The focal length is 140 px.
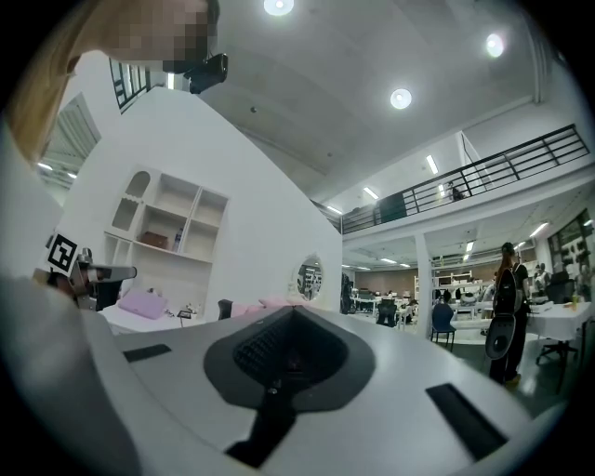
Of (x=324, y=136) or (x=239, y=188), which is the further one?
(x=324, y=136)

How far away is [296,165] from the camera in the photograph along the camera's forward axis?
20.245 ft

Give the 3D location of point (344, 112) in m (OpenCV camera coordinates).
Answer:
(1.681, -4.262, 3.734)

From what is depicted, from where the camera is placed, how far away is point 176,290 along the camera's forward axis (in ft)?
3.40

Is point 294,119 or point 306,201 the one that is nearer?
point 306,201

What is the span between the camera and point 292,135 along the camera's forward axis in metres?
4.90

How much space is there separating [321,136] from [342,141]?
882 millimetres

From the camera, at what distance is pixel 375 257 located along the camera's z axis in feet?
18.90

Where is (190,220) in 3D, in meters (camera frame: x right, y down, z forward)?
(-0.919, -0.148, 1.064)

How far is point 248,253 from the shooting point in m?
1.53

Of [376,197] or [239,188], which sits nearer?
[239,188]

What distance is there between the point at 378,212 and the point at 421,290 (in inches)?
103.08

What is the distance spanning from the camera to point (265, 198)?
5.888 ft

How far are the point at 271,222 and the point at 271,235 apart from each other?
0.17 metres

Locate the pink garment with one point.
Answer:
[265,304]

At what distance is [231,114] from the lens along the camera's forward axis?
3.92 metres

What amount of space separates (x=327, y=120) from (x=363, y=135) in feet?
4.90

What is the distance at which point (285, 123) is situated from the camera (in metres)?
4.42
